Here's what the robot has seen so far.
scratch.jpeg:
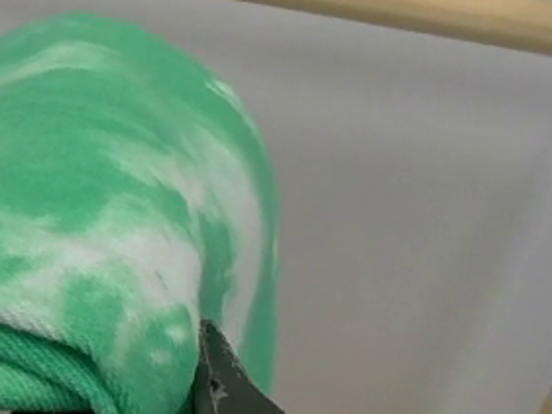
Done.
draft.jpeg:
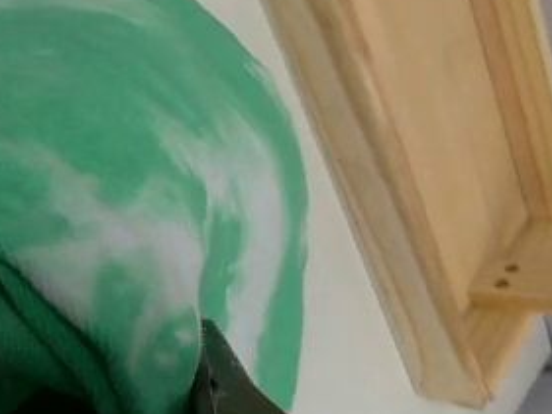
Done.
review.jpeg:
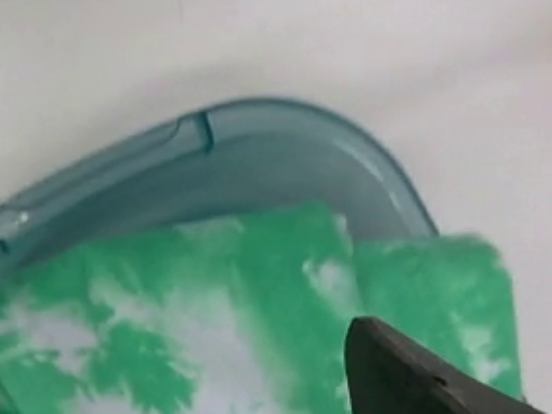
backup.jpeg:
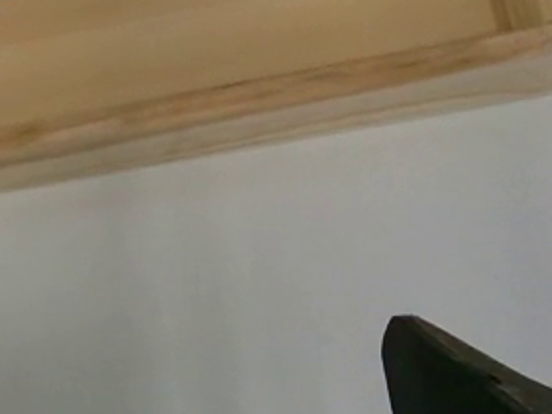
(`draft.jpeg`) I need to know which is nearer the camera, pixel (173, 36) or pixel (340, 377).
Comparing pixel (173, 36) with pixel (340, 377), the nearer to the camera is pixel (173, 36).
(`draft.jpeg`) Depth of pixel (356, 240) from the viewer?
Relative to the camera, pixel (356, 240) sits at a depth of 55.0 centimetres.
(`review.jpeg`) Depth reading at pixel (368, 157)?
The estimated depth of pixel (368, 157) from the camera is 35.5 centimetres.
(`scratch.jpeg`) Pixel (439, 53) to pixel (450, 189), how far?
Taking depth into account, pixel (439, 53) and pixel (450, 189) are 11.5 centimetres apart.
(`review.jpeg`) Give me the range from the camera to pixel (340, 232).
The range from the camera to pixel (340, 232) is 33.6 centimetres.
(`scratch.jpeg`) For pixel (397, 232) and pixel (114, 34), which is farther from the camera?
Comparing pixel (397, 232) with pixel (114, 34), the object at greater depth is pixel (397, 232).
